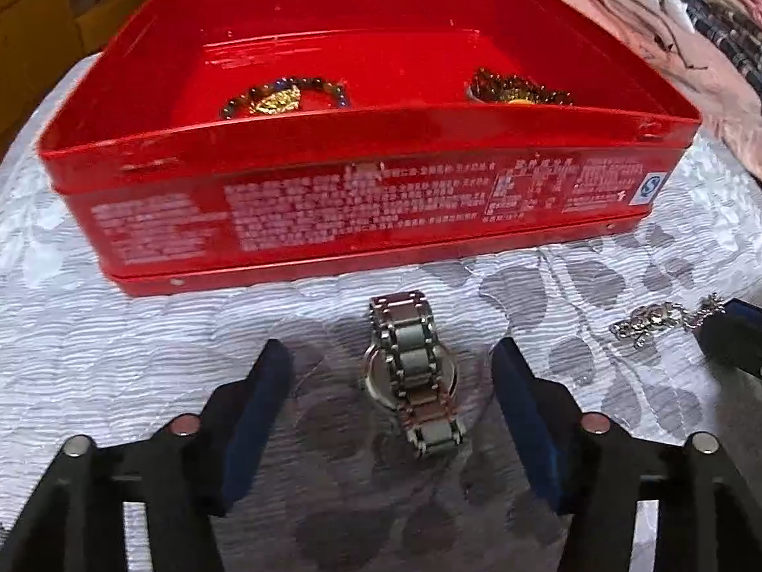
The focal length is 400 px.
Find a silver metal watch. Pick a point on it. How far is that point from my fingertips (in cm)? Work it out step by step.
Where the fingertips would meet: pixel (389, 345), depth ~ 13.1 cm
Silver metal watch: pixel (409, 372), depth ~ 10.9 cm
Forward = object depth - fingertip depth = 10.9 - 13.1 = -2.2 cm
Right of the fingertips ~ 0.6 cm
Down from the fingertips ~ 0.2 cm
Straight-line distance = sqrt(forward**2 + right**2 + down**2) = sqrt((-2.2)**2 + 0.6**2 + 0.2**2) = 2.3 cm
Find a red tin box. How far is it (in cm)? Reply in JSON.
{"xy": [185, 198], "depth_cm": 10.0}
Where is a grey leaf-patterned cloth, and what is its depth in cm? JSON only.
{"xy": [351, 540], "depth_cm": 8.7}
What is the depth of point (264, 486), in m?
0.095
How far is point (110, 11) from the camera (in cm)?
123.6
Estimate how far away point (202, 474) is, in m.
0.062
